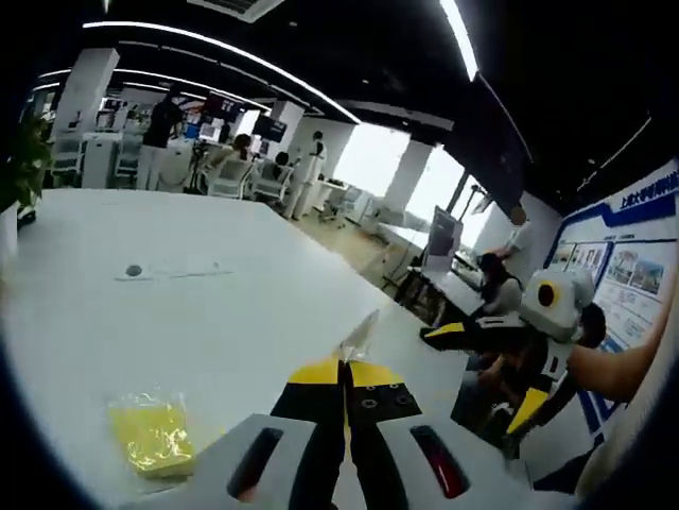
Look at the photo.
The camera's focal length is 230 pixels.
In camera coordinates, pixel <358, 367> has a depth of 10 cm.
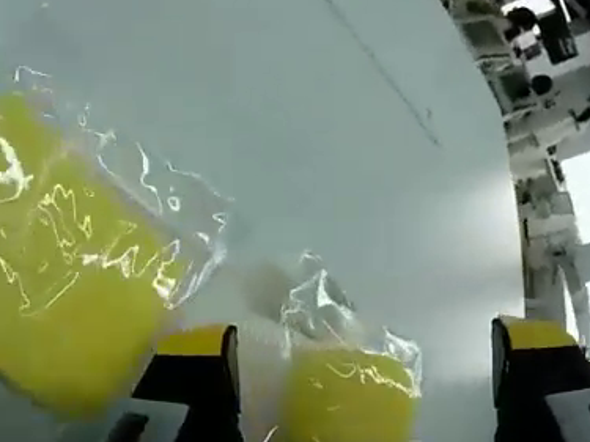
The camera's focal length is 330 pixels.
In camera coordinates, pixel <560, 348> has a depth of 7 cm.
